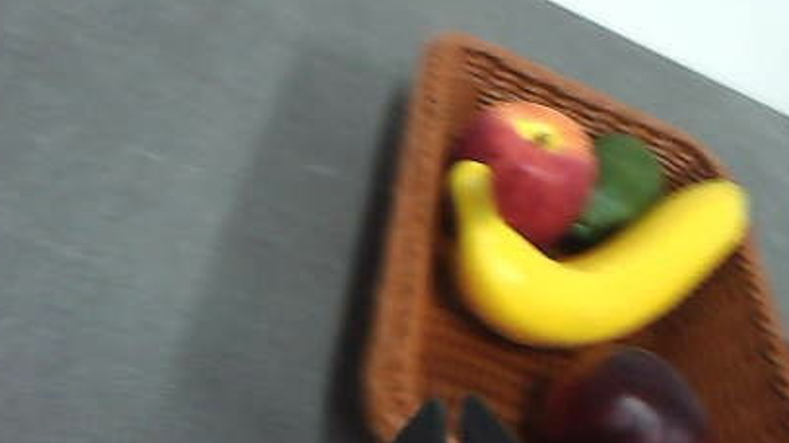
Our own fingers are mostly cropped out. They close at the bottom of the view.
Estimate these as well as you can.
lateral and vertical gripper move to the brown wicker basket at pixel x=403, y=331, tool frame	Left: 0.018 m and down: 0.069 m
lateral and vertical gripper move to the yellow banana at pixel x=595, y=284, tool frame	Right: 0.061 m and down: 0.093 m
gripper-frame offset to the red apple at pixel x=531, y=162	Right: 0.034 m, down: 0.046 m and forward: 0.272 m
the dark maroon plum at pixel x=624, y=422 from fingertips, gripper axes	Right: 0.061 m, down: 0.111 m and forward: 0.167 m
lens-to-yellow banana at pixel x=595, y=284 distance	0.384 m
